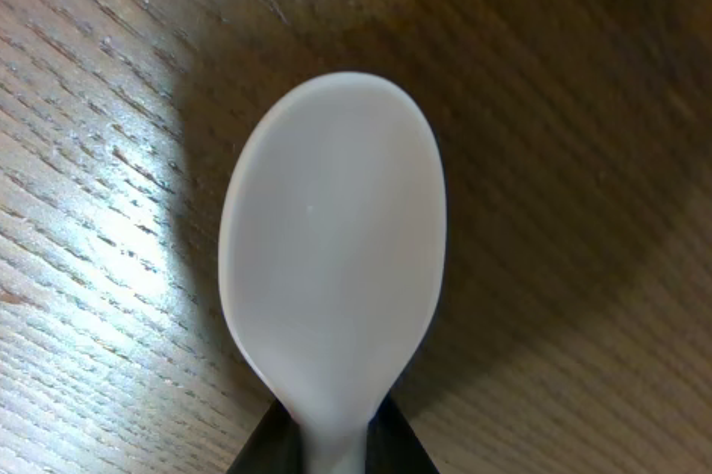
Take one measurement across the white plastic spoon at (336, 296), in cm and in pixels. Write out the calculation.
Real size ≈ 3.4 cm
Edges: (221, 296), (438, 296)
Apparent size = 438 − 221 = 217 px
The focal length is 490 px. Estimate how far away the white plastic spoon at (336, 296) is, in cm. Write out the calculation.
Distance from the camera = focal length × real size ÷ apparent size = 490 × 3.4 ÷ 217 = 7.7 cm
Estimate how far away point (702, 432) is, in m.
0.101
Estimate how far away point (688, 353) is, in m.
0.091
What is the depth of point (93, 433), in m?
0.098
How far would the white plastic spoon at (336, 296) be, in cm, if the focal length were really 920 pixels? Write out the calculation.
Distance from the camera = focal length × real size ÷ apparent size = 920 × 3.4 ÷ 217 = 14.4 cm
